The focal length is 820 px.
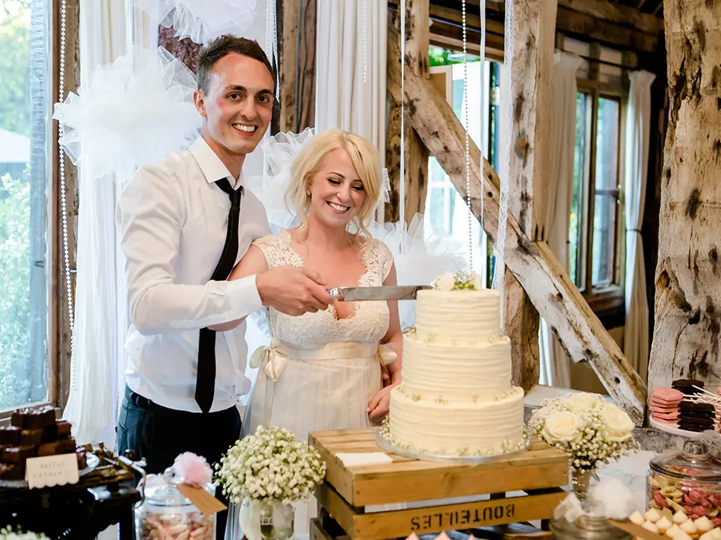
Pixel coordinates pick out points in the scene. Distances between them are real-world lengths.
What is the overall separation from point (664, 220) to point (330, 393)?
1962mm

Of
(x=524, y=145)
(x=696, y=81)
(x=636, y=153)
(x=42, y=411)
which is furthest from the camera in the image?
(x=636, y=153)

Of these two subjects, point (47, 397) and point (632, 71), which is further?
point (632, 71)

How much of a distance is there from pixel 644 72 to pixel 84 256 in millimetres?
5640

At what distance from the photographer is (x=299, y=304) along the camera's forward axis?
6.73 ft

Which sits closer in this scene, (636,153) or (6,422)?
(6,422)

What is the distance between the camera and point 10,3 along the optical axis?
11.5ft

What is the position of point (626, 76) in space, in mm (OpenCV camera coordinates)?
(2421, -1762, 7427)

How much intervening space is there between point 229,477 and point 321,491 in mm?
245

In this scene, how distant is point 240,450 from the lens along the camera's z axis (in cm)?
185

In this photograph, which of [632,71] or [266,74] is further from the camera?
[632,71]

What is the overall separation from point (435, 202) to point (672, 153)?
3193mm

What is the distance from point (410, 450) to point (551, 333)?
15.0 feet

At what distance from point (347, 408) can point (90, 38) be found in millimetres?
2007

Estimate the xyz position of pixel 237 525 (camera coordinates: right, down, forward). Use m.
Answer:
(-0.37, 0.78, 2.52)

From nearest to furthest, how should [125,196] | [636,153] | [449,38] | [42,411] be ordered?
[42,411]
[125,196]
[449,38]
[636,153]

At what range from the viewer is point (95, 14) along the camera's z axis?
3.42 meters

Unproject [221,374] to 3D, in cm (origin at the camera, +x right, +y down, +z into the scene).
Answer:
(-40, 31, 239)

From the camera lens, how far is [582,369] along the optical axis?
7.12 m

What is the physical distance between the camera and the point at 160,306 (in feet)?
6.80

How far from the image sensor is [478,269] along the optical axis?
6340mm

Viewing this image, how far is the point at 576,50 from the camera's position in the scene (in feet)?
22.0

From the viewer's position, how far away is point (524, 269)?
4251 mm
